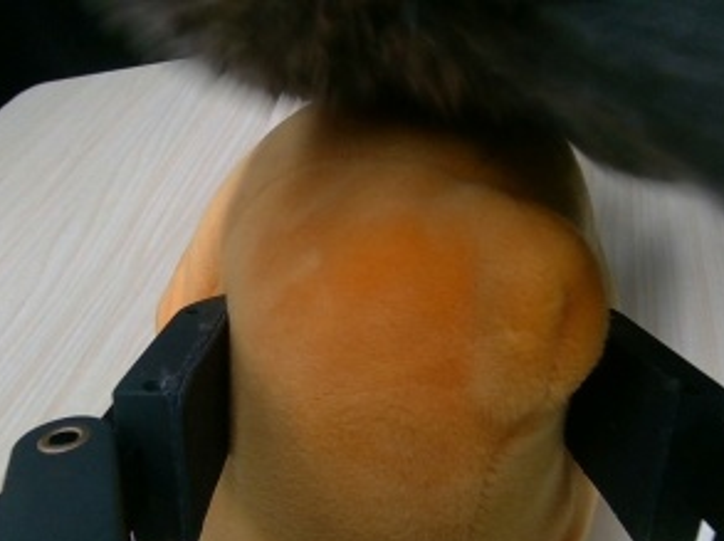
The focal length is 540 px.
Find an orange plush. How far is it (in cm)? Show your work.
Pixel: (394, 250)
Edge pixels: (233, 349), (599, 349)
Apparent size = 599 - 233 = 366 px
Real size: about 5.2 cm
Distance = focal length * real size / apparent size = 540 * 5.2 / 366 = 7.7 cm
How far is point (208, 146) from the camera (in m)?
0.36
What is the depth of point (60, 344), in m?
0.26
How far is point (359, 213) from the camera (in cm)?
7.7
